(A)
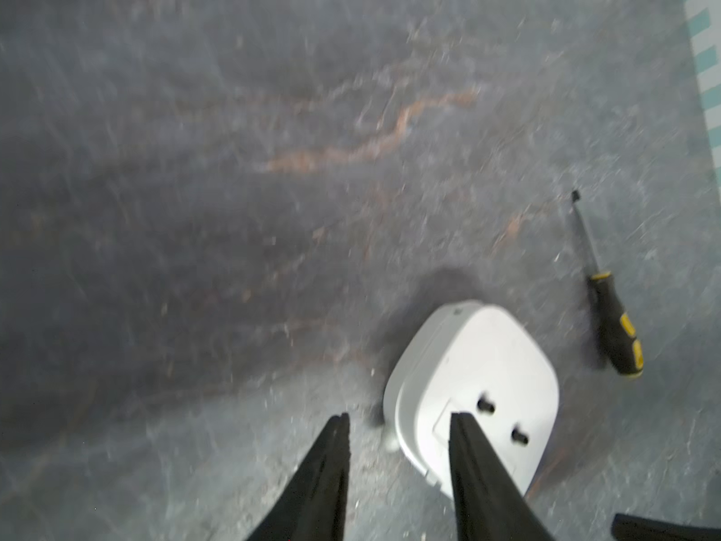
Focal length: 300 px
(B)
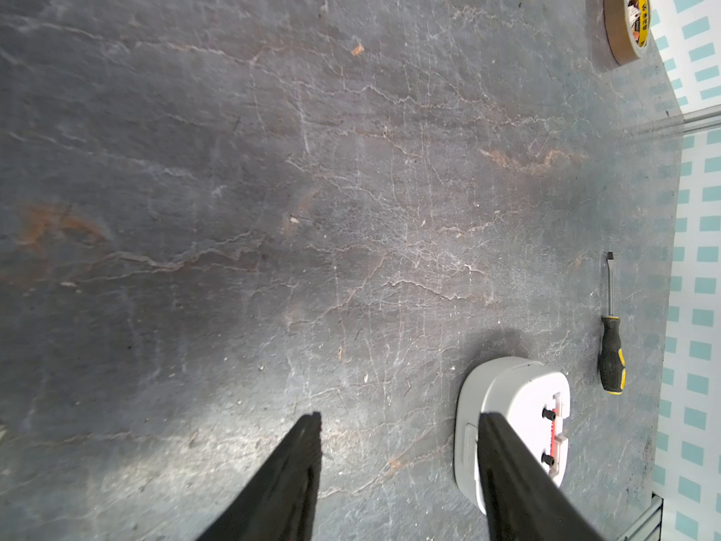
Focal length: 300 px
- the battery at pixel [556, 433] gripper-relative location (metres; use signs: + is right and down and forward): 0.121, 0.121, 0.085
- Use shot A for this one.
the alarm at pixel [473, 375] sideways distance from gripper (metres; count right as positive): 0.042
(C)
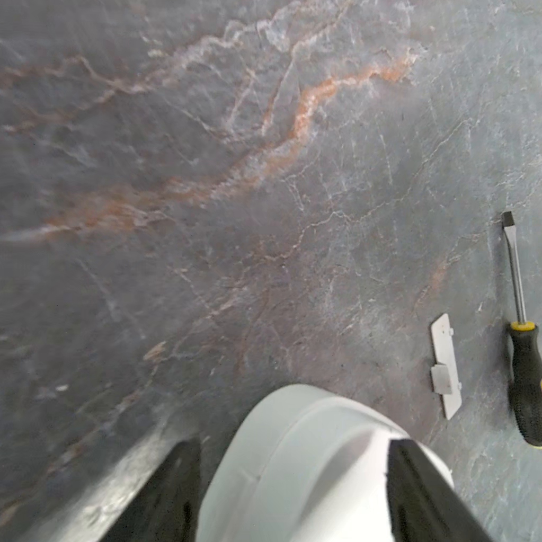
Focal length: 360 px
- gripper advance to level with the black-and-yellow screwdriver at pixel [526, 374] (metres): 0.122
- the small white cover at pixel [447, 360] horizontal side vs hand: right
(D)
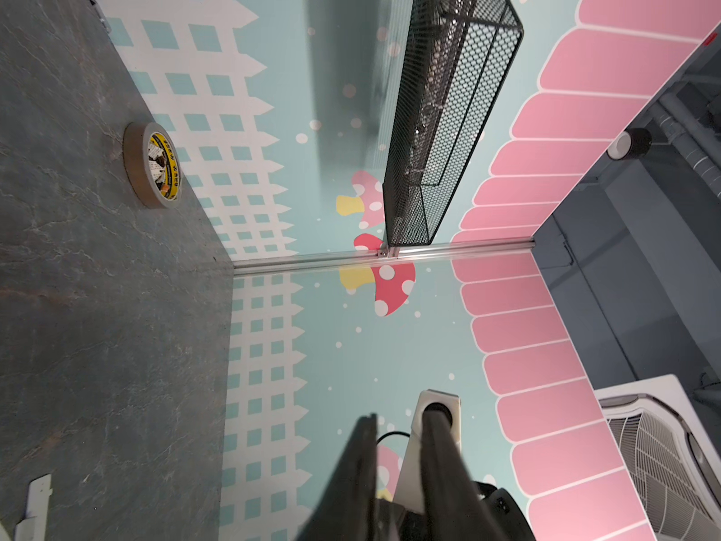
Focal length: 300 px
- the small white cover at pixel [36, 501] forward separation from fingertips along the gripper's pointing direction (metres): 0.056
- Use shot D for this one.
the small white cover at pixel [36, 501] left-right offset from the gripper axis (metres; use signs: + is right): -0.251
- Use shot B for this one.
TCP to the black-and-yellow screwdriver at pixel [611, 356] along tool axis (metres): 0.206
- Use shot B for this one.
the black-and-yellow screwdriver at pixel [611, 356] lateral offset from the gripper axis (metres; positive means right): 0.254
